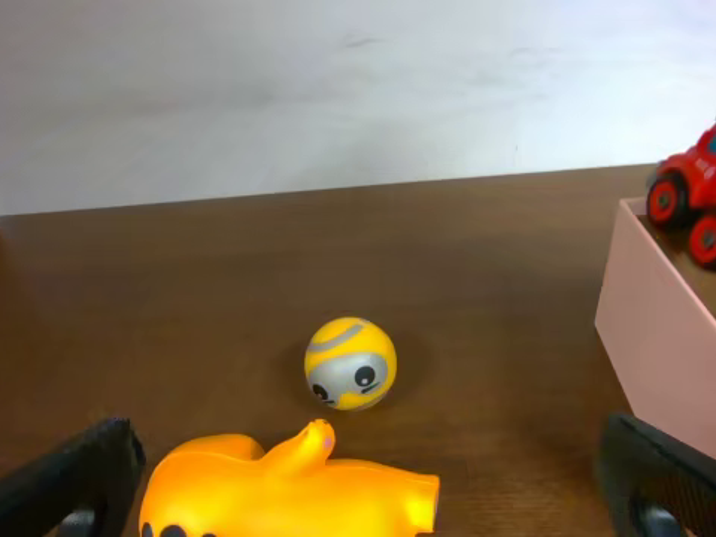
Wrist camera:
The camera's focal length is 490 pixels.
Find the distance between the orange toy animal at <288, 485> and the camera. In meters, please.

About 0.220 meters from the camera.

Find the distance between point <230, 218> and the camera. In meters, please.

About 0.587 meters from the camera.

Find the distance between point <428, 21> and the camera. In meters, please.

About 0.523 meters from the camera.

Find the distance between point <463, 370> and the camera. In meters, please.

About 0.334 meters from the camera.

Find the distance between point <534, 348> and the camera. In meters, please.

About 0.344 meters from the camera.

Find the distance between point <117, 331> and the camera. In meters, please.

About 0.419 meters from the camera.

